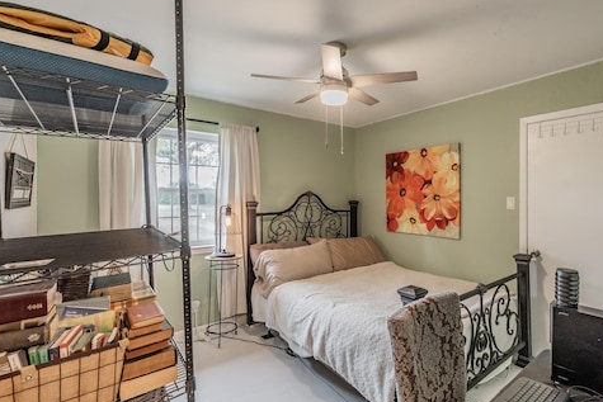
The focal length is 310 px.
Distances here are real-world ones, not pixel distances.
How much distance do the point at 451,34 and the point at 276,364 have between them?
288cm

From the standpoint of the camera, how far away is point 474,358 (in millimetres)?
1950

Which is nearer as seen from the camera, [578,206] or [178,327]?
[578,206]

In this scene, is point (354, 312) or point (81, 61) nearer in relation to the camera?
point (81, 61)

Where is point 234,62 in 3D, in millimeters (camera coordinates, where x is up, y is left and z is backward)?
(1078, 508, -2531)

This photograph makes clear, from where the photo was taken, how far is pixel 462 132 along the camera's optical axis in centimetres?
310

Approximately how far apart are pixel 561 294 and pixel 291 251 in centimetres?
244

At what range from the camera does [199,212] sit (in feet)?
11.7

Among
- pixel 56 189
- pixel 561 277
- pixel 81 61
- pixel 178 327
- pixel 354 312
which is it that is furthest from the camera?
pixel 178 327

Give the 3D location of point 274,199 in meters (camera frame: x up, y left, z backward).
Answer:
(0.01, 0.30, -3.84)

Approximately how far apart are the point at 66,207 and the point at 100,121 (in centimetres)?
165

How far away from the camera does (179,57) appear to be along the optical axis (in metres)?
1.11

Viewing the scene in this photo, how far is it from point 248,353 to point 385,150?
2849 mm

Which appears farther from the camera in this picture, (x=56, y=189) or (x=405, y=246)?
(x=405, y=246)

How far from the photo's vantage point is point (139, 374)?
0.97 metres

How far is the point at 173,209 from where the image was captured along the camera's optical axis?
3.39m

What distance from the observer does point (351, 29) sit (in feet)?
6.49

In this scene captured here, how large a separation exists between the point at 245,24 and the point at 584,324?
91.9 inches

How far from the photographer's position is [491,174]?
112 inches

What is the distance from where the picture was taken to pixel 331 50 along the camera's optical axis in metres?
1.96

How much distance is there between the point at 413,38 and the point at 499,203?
1776mm

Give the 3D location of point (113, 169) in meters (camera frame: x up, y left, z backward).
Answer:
(0.27, 1.61, -2.89)

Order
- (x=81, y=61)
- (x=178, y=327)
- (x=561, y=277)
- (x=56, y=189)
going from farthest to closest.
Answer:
1. (x=178, y=327)
2. (x=56, y=189)
3. (x=561, y=277)
4. (x=81, y=61)
